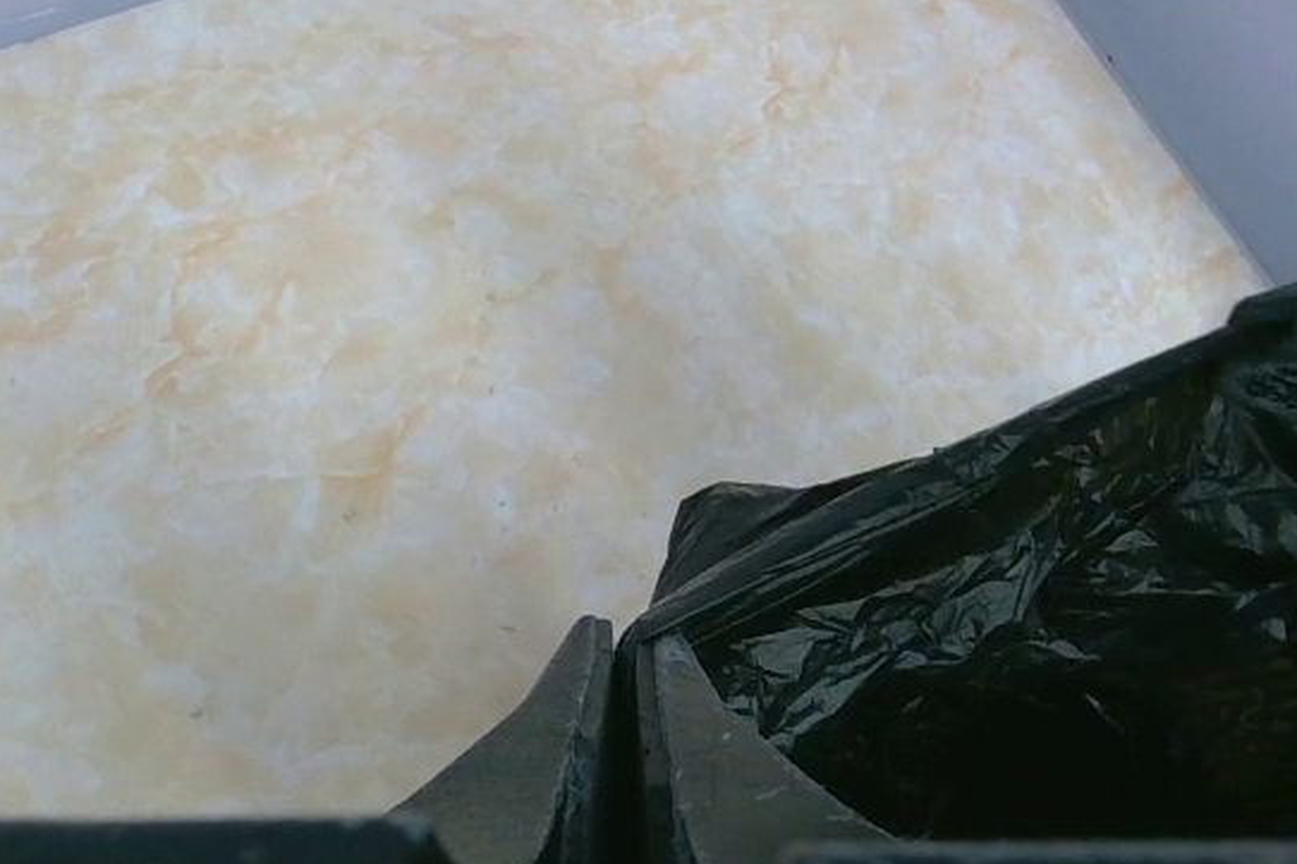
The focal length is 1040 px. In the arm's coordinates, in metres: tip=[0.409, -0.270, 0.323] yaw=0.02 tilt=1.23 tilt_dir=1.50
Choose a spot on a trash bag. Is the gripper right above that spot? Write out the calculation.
Trash bag: at (1216, 609)
Spot straight below the gripper: (435, 805)
Gap right in the image ≈ 0.100 m
Gap up in the image ≈ 0.011 m
Image right, in the arm's axes = (cos(yaw), sin(yaw)) = (cos(0.02), sin(0.02)) = (1.000, 0.020)
Image up, in the arm's axes = (-sin(yaw), cos(yaw)) = (-0.020, 1.000)
Move = gap right · image right + gap up · image up = 0.100 · (1.000, 0.020) + 0.011 · (-0.020, 1.000) = (0.100, 0.013) m
Target = tip + move = (0.409, -0.270) + (0.100, 0.013) = (0.509, -0.257) m
Distance to move = √(0.100² + 0.013²) = 0.101 m
Lined up (within 0.02 m)? 0.101 ≥ 0.02, so no
